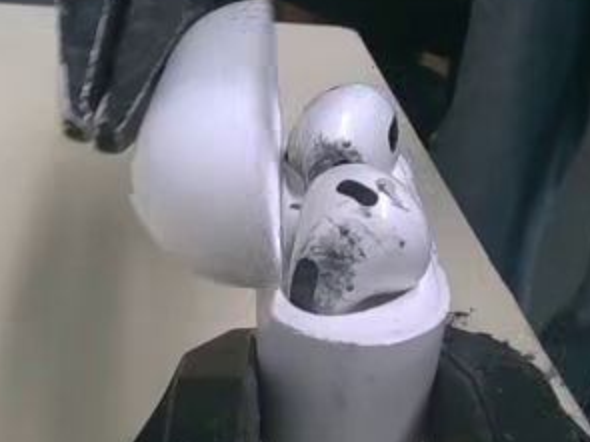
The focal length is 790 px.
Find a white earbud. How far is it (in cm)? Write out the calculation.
Pixel: (361, 245)
Edge pixels: (360, 165), (360, 307)
Apparent size = 307 - 165 = 142 px
Actual size ~ 1.4 cm
Depth = focal length * actual size / apparent size = 790 * 1.4 / 142 = 7.8 cm
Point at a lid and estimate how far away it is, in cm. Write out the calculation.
Pixel: (209, 145)
Edge pixels: (207, 15), (207, 277)
Apparent size = 277 - 15 = 262 px
Actual size ~ 2.7 cm
Depth = focal length * actual size / apparent size = 790 * 2.7 / 262 = 8.1 cm
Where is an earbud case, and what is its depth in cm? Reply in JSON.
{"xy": [347, 379], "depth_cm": 7.6}
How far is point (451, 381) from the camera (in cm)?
7.7
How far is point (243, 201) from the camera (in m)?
0.08
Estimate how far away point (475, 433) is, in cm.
7.1
